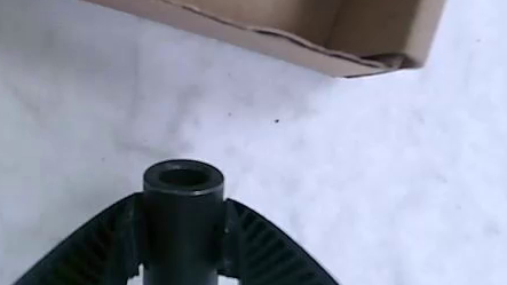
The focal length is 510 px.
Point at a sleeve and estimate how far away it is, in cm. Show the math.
Pixel: (183, 254)
Edges: (144, 242), (224, 242)
Size in pixels = 224 − 144 = 80 px
True size ≈ 2.0 cm
Distance = focal length × true size / size in pixels = 510 × 2.0 / 80 = 12.8 cm
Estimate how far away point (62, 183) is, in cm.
15.0
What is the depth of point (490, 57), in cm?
16.0
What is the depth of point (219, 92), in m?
0.157
